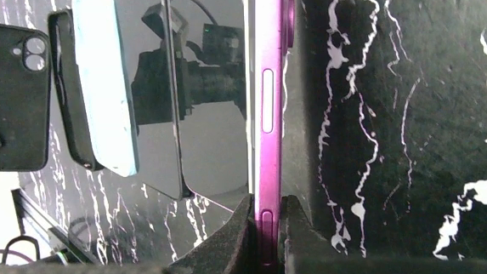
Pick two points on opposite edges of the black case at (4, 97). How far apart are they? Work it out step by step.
Actual span ~ 14.5 cm
Edges: (2, 170), (6, 26)
Span in pixels = sqrt((6 - 2)**2 + (170 - 26)**2) = 144 px
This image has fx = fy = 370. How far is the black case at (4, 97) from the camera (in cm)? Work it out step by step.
Depth = focal length * actual span / span in pixels = 370 * 14.5 / 144 = 37.3 cm
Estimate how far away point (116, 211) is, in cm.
37.2
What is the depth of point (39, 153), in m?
0.38
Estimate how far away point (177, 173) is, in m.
0.26
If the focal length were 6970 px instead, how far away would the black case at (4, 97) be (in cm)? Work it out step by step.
Depth = focal length * actual span / span in pixels = 6970 * 14.5 / 144 = 701.8 cm
